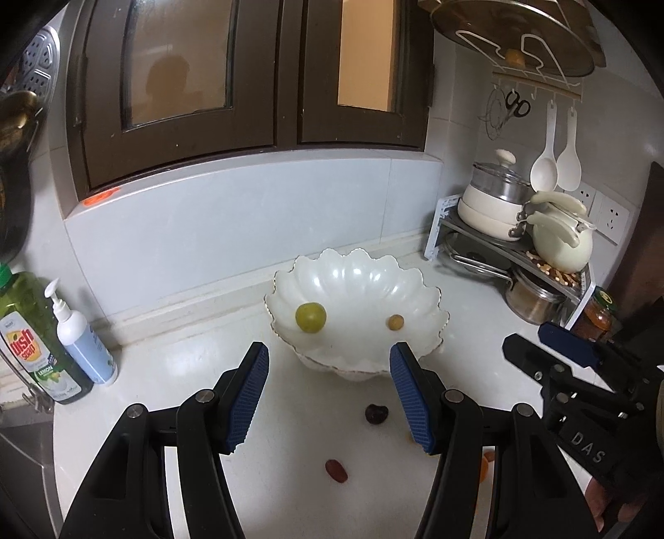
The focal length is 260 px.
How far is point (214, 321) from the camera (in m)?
0.423
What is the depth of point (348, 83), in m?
0.401
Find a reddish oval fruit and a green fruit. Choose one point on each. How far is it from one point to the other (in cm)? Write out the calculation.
Reddish oval fruit: pixel (335, 470), depth ≈ 22.9 cm
Green fruit: pixel (310, 315), depth ≈ 38.4 cm
Gap across the image ≈ 16.5 cm
Depth gap = 38.4 - 22.9 = 15.5 cm
Distance = sqrt(gap across the image^2 + depth gap^2) = sqrt(16.5^2 + 15.5^2) = 22.6 cm
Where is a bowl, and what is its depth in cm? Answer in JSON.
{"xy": [360, 290], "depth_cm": 49.2}
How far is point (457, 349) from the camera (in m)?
0.396
